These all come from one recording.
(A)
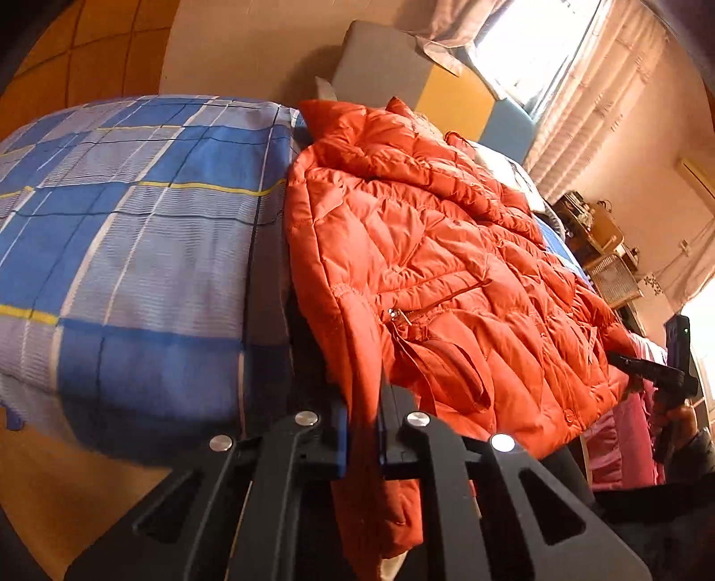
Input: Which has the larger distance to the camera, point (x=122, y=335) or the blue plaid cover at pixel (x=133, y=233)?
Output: the blue plaid cover at pixel (x=133, y=233)
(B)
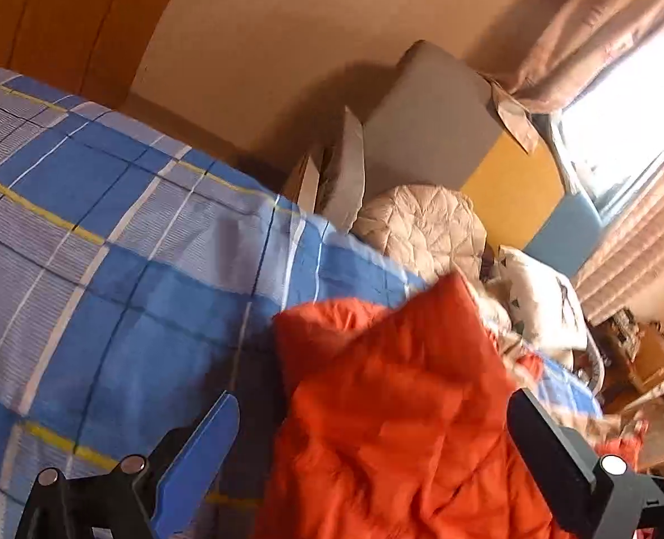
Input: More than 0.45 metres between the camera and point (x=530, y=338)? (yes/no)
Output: yes
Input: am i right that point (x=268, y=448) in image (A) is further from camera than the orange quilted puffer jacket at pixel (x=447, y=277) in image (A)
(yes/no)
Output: no
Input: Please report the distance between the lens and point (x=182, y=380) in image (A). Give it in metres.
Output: 0.119 metres
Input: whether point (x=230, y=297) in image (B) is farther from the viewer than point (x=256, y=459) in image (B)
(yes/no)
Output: yes
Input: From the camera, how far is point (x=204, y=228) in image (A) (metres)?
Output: 0.179 metres
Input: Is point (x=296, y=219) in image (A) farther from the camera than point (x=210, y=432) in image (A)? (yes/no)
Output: yes
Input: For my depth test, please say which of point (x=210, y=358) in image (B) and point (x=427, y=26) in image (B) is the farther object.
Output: point (x=427, y=26) in image (B)
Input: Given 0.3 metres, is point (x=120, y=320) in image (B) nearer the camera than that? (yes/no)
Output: yes
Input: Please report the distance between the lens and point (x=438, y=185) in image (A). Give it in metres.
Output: 0.257 metres
